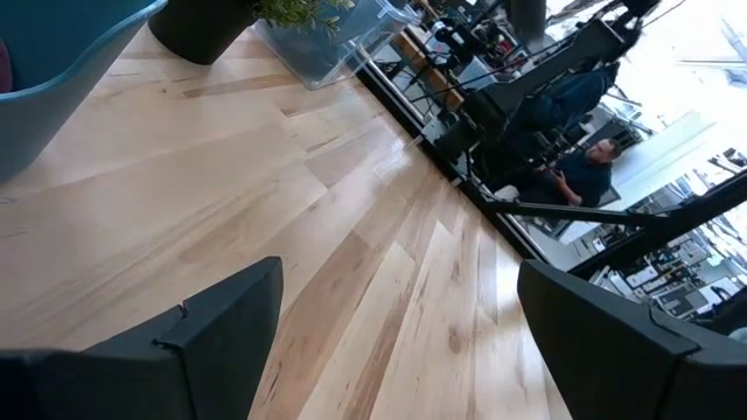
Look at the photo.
In the gripper's frame of reference, is the potted plant at (199, 25) up or down from the jaws' axis, and how much? Use centimeters. Roughly is fine.
up by 10 cm

The potted plant at (199, 25) is on the left or the right of the end effector?
left

Going 16 cm along the direction the fingers point: short of the potted plant at (199, 25) still?
yes

